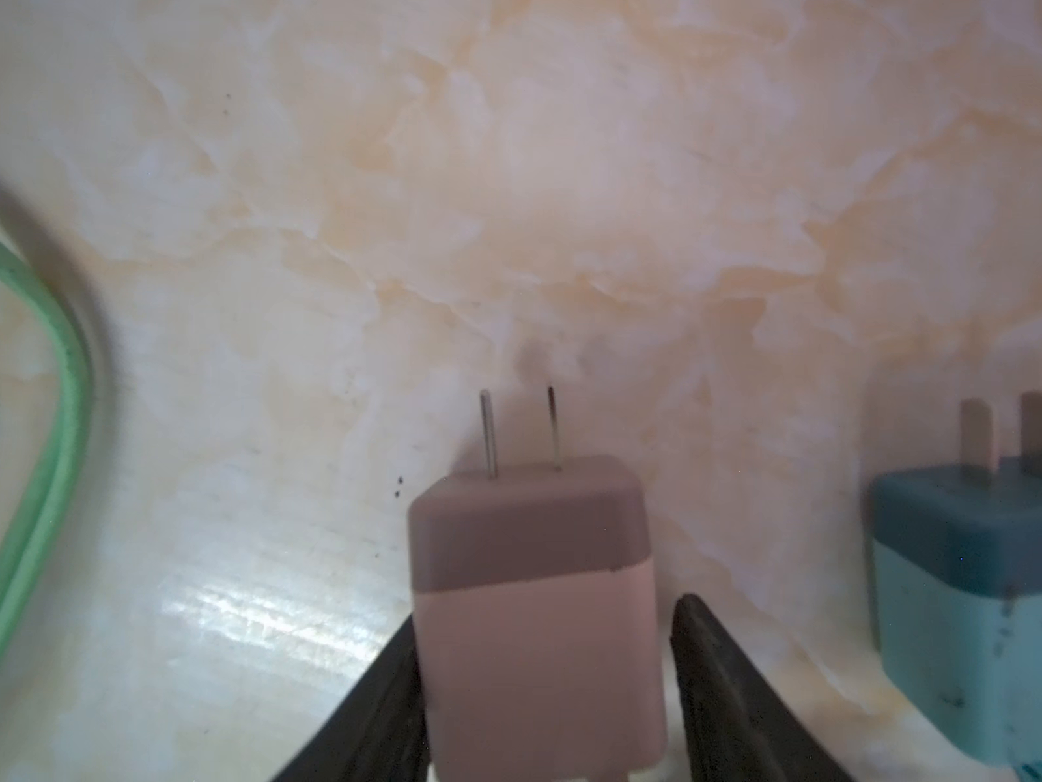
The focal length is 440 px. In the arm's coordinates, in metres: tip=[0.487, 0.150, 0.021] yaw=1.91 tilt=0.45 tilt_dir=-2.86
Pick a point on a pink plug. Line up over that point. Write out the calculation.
Pink plug: pixel (536, 610)
Going straight down, the gripper lands at: (551, 621)
Offset right in the picture ≈ -0.002 m
Offset up in the picture ≈ 0.015 m
Picture right, in the arm's axes = (cos(yaw), sin(yaw)) = (cos(1.91), sin(1.91)) = (-0.333, 0.943)
Picture up, in the arm's axes = (-sin(yaw), cos(yaw)) = (-0.943, -0.333)
Move = offset right · picture right + offset up · picture up = -0.002 · (-0.333, 0.943) + 0.015 · (-0.943, -0.333) = (-0.013, -0.007) m
Goal = tip + move = (0.487, 0.150) + (-0.013, -0.007) = (0.474, 0.143) m
Length of the move = √((-0.013)² + (-0.007)²) = 0.015 m
Lined up before moving (within 0.02 m)? 0.015 < 0.02, so yes
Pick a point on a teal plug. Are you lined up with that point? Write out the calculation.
Teal plug: pixel (1025, 610)
Going straight down, the gripper lands at: (551, 621)
Offset right in the picture ≈ 0.081 m
Offset up in the picture ≈ 0.012 m
Picture right, in the arm's axes = (cos(yaw), sin(yaw)) = (cos(1.91), sin(1.91)) = (-0.333, 0.943)
Picture up, in the arm's axes = (-sin(yaw), cos(yaw)) = (-0.943, -0.333)
Move = offset right · picture right + offset up · picture up = 0.081 · (-0.333, 0.943) + 0.012 · (-0.943, -0.333) = (-0.038, 0.072) m
Goal = tip + move = (0.487, 0.150) + (-0.038, 0.072) = (0.449, 0.222) m
Length of the move = √((-0.038)² + 0.072²) = 0.081 m
Lined up (within 0.02 m)? 0.081 ≥ 0.02, so no
